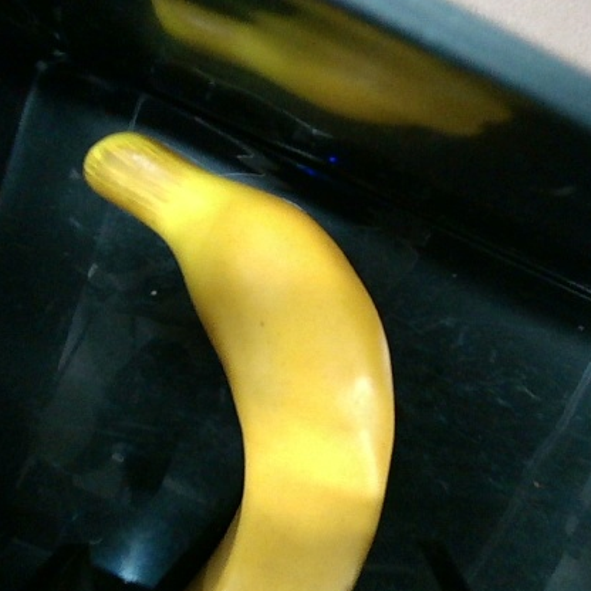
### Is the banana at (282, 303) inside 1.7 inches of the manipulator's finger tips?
no

